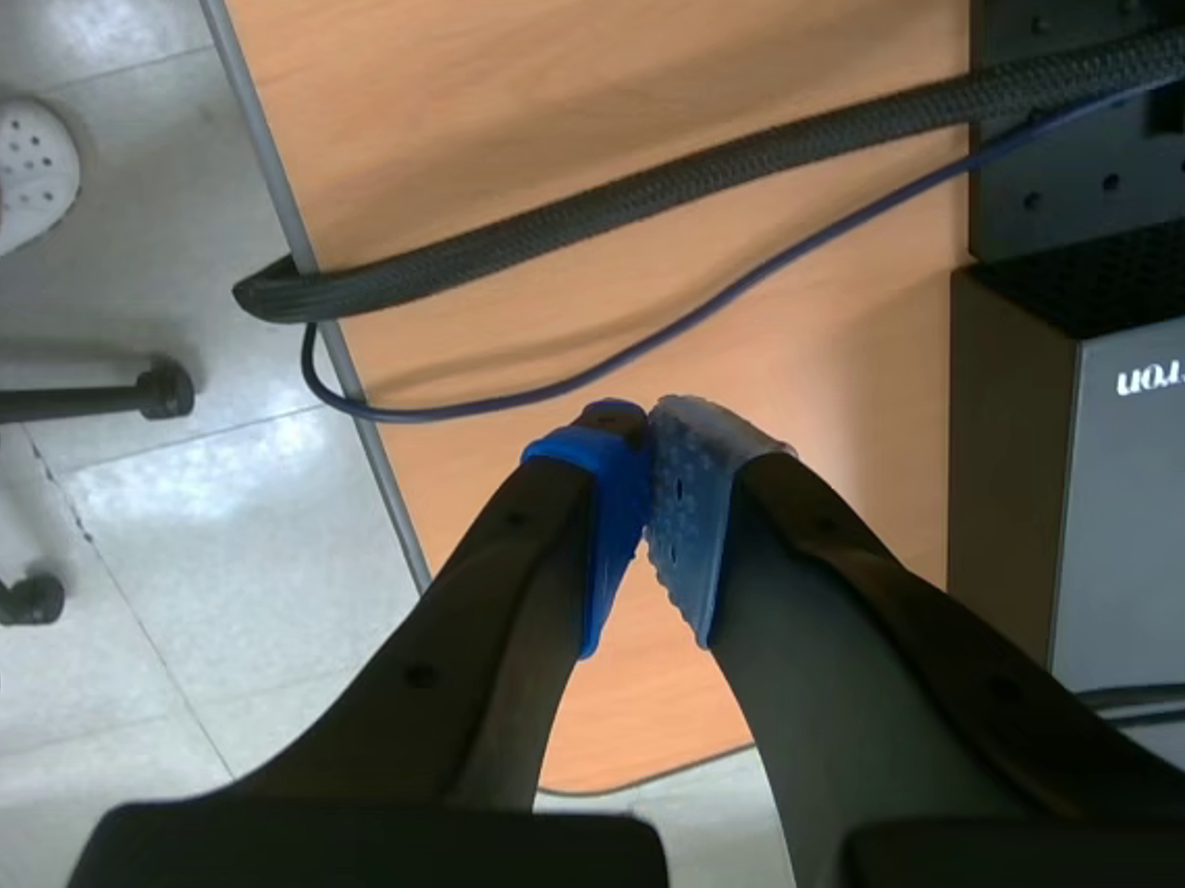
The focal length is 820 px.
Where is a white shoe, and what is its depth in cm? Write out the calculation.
Position in the image: (36, 154)
Opposite edges: (33, 240), (34, 103)
Size in pixels = sqrt((34 - 33)**2 + (240 - 103)**2) = 137 px
True size ~ 14.2 cm
Distance from the camera = focal length * true size / size in pixels = 820 * 14.2 / 137 = 85.0 cm
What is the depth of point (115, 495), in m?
1.042
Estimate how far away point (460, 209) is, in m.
0.279
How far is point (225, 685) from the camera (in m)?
1.189
